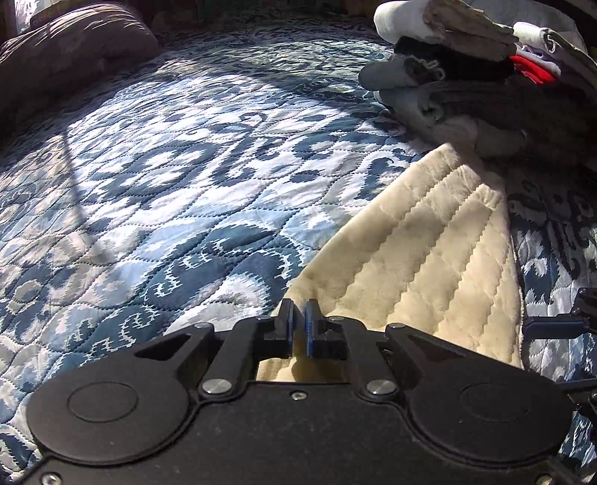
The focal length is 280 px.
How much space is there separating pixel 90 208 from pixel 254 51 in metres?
0.66

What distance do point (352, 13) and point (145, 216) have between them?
1.73 m

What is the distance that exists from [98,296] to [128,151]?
0.730ft

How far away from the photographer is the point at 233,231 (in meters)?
0.23

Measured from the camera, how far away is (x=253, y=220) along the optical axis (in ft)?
0.76

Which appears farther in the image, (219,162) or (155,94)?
(155,94)

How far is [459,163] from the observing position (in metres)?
0.27

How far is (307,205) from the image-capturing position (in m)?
0.24

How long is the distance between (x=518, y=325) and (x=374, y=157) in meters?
0.23

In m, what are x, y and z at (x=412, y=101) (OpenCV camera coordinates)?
(0.141, -0.174, 0.296)

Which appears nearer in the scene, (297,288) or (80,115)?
(297,288)

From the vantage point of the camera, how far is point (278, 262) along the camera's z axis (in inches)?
8.14

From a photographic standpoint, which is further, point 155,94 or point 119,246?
point 155,94

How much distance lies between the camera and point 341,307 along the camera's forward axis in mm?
153

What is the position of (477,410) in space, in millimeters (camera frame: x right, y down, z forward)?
(40, 38, 44)

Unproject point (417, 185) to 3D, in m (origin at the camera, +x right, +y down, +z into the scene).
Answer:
(0.105, -0.049, 0.230)

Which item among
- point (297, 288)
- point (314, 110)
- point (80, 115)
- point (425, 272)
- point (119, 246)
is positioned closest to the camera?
point (297, 288)

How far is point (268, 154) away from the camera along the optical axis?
0.965 feet

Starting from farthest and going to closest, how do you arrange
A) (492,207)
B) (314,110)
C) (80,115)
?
(80,115)
(314,110)
(492,207)

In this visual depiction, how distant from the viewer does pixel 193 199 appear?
0.25 m

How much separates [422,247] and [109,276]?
0.25m

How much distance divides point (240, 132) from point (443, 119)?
26.2cm

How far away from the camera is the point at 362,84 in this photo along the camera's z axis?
0.38m
